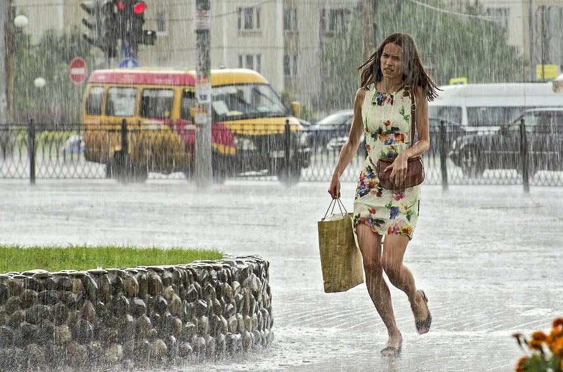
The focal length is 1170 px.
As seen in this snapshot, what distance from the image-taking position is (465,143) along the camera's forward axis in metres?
24.0

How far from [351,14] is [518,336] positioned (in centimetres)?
6761

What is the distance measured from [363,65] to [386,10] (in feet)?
190

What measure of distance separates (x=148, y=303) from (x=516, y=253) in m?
6.82

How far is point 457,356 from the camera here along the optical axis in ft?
20.6

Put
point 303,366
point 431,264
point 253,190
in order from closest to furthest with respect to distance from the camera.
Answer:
point 303,366 < point 431,264 < point 253,190

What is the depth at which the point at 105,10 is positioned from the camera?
27500 mm

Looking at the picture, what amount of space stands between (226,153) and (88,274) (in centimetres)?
1817

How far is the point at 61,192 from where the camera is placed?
21.0m

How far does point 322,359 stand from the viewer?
6250 mm

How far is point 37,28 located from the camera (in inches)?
2977

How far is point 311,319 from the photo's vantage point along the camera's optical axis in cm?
766

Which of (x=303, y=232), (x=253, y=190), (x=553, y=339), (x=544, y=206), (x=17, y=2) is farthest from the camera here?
(x=17, y=2)

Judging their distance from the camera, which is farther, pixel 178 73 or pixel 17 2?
pixel 17 2

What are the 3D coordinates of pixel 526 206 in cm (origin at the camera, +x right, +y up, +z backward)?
(374, -32, -1788)

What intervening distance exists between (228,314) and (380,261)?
856mm

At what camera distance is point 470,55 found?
62188 millimetres

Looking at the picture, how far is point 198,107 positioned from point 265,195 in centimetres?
243

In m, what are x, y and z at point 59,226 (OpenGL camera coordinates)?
(-2.76, -0.50, -14.56)

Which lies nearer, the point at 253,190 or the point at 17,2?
the point at 253,190

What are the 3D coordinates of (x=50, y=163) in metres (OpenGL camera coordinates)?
(-5.28, 0.52, -26.78)

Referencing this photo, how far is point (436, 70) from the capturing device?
65.5 m
